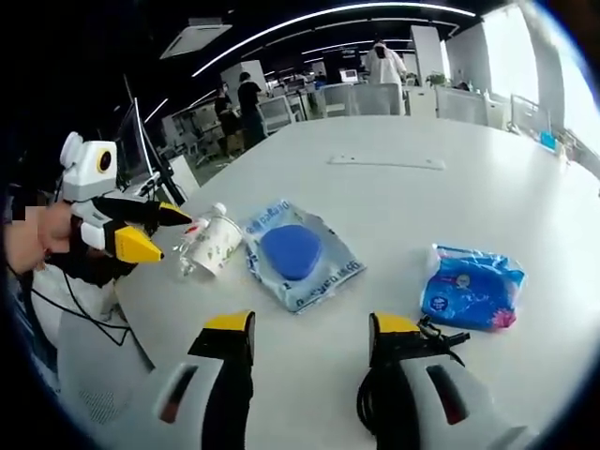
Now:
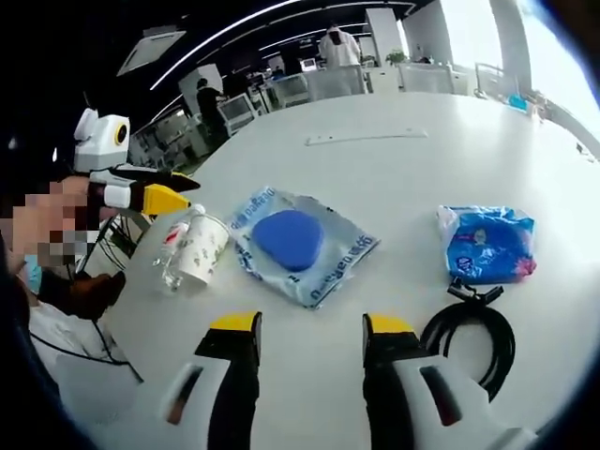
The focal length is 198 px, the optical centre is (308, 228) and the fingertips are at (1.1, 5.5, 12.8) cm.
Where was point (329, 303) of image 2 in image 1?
[310, 312]
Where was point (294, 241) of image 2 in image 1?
[295, 254]
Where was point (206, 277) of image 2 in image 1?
[215, 270]
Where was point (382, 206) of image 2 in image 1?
[380, 236]
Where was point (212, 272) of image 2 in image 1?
[221, 266]
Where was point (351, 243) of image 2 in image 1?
[341, 265]
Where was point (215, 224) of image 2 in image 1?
[230, 226]
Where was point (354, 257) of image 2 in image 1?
[340, 278]
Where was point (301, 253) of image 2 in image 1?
[297, 266]
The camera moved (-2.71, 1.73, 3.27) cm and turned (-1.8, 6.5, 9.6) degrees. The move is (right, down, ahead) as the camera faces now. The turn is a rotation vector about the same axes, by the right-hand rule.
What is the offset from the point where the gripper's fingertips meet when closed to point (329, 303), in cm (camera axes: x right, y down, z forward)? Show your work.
In image 1: (310, 312)
Lens distortion: small
With the camera's turn undone = (310, 312) rotated by (1.8, -6.5, -9.6) degrees = (301, 305)
Parallax in x = 301 − 329 = -28 px
Pixels from centre = 301 − 308 = -7 px
Depth = (focal length × move right − pixels from centre × move ahead) ÷ parallax = (198 × (-2.71) − (-7) × 3.27) ÷ (-28) = (-536.58 − (-22.89)) ÷ (-28) = -513.69 ÷ (-28) = 18.3 cm
Right of the camera ≈ 2.1 cm
Down from the camera ≈ 7.3 cm
Offset = (right, down, depth) − fingertips = (2.1, 7.3, 18.3) − (1.1, 5.5, 12.8) = (1.0, 1.8, 5.5) cm
Would the fingertips close on that exact spot? no
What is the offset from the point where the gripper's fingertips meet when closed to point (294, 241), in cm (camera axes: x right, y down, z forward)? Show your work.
In image 1: (295, 254)
Lens distortion: small
With the camera's turn undone = (295, 254) rotated by (1.8, -6.5, -9.6) degrees = (276, 252)
Parallax in x = 276 − 294 = -18 px
Pixels from centre = 276 − 308 = -32 px
Depth = (focal length × move right − pixels from centre × move ahead) ÷ parallax = (198 × (-2.71) − (-32) × 3.27) ÷ (-18) = (-536.58 − (-104.64)) ÷ (-18) = -431.94 ÷ (-18) = 24.0 cm
Right of the camera = (x − centre x) × depth ÷ focal length = (294 − 308) × 24.0 ÷ 198 = -1.7 cm
Down from the camera = (y − centre y) × depth ÷ focal length = (241 − 228) × 24.0 ÷ 198 = 1.6 cm
Offset = (right, down, depth) − fingertips = (-1.7, 1.6, 24.0) − (1.1, 5.5, 12.8) = (-2.8, -3.9, 11.2) cm
Would the fingertips close on that exact spot? no
